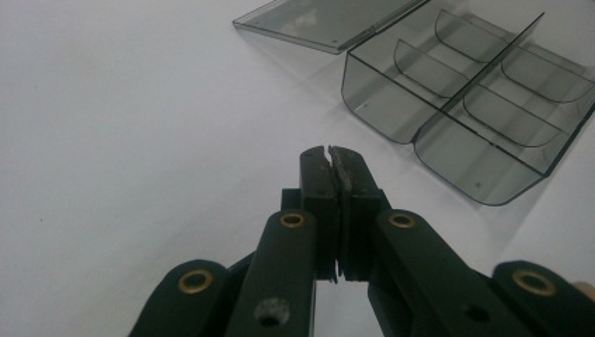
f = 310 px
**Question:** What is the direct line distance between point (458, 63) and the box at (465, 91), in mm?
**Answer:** 44mm

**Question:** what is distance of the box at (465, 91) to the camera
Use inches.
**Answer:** 8.6in

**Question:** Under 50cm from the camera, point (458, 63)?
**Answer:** Yes

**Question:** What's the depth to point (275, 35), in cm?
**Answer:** 26.3cm

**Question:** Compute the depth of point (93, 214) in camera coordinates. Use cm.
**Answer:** 17.2cm

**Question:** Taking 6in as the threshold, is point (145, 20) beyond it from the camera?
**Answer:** Yes

